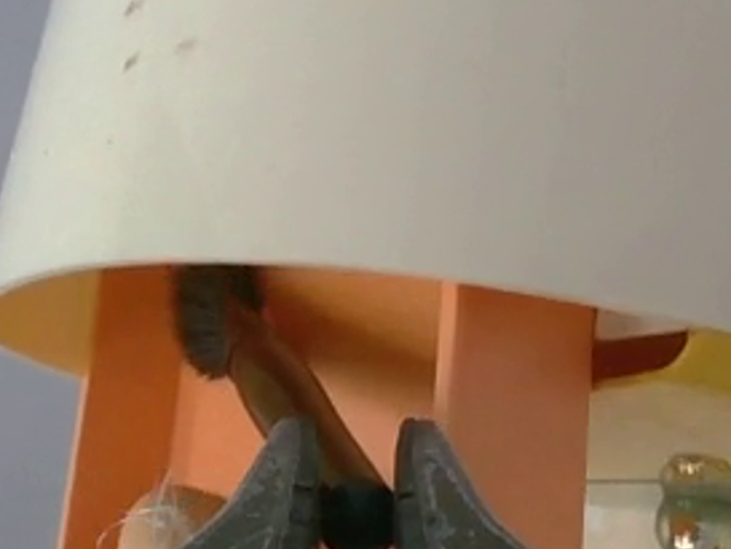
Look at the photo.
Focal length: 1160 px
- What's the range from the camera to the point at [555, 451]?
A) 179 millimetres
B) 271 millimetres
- A)
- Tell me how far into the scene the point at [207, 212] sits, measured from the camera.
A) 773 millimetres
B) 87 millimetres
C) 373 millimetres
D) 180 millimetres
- D)
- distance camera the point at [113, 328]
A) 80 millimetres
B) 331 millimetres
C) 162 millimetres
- B)
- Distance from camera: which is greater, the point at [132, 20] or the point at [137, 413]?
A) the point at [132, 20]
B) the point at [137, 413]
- B)
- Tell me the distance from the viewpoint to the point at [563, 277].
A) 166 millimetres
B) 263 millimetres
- A)
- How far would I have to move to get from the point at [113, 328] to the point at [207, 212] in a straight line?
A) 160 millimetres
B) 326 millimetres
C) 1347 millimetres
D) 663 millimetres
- A)
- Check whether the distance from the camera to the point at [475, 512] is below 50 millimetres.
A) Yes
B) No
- B)
